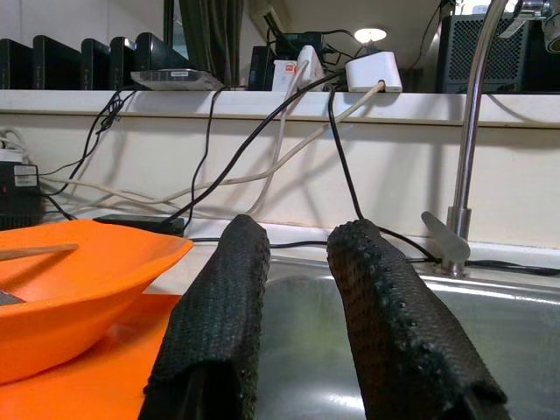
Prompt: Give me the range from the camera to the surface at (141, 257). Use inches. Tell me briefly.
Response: The distance between the lens and the surface at (141, 257) is 11 inches.

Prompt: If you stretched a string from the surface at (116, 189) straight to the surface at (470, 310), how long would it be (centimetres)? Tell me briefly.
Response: distance from the surface at (116, 189) to the surface at (470, 310) is roughly 58 centimetres

